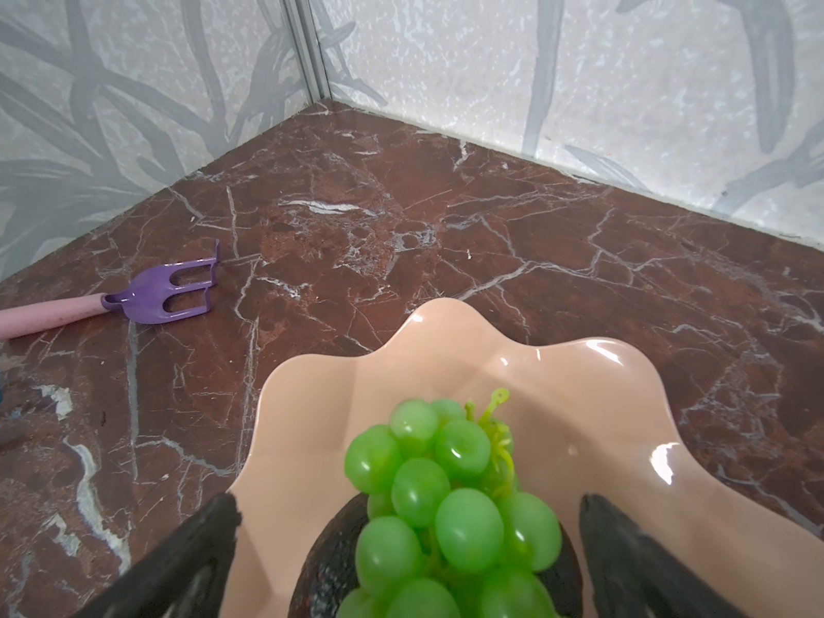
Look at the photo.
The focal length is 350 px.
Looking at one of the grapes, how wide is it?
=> About 1.8 cm.
